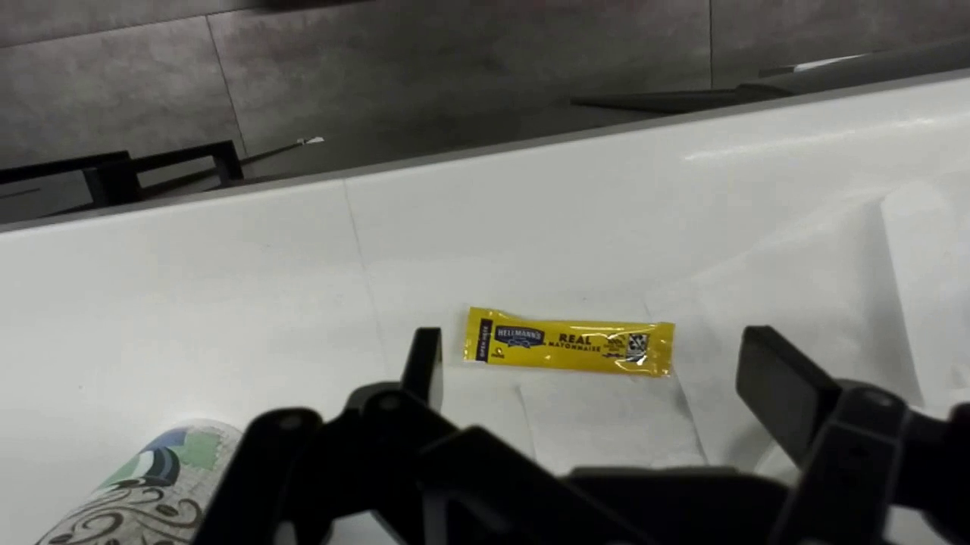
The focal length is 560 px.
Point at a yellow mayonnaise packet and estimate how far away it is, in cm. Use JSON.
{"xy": [571, 346], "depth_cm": 28.8}
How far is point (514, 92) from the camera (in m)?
1.084
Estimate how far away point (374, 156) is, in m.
1.114
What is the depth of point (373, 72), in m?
1.064
